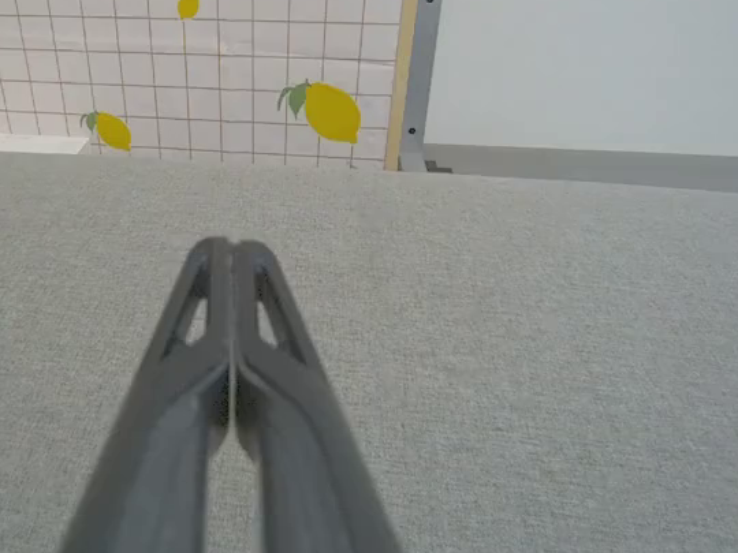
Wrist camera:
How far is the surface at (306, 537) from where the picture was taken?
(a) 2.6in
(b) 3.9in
a
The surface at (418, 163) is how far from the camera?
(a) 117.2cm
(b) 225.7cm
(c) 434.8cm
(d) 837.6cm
a
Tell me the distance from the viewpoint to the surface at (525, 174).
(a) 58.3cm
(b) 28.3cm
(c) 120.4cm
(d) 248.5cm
c
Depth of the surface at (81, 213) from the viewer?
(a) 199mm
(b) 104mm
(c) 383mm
c
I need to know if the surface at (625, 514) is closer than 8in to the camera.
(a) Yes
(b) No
b
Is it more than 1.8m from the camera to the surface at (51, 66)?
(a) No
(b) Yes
a
